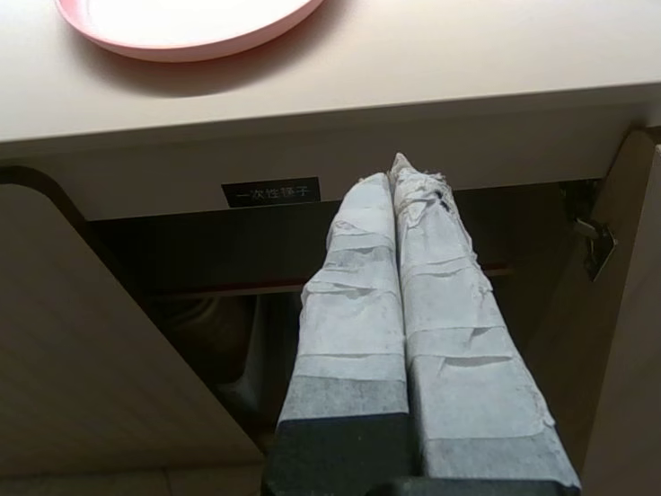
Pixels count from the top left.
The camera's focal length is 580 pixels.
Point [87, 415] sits 80.8 cm from the camera.
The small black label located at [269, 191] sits 39.7 cm from the camera.
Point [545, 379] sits 64.6 cm from the camera.
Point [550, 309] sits 58.6 cm from the camera.
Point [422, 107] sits 32.6 cm from the camera.
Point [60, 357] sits 61.8 cm from the camera.
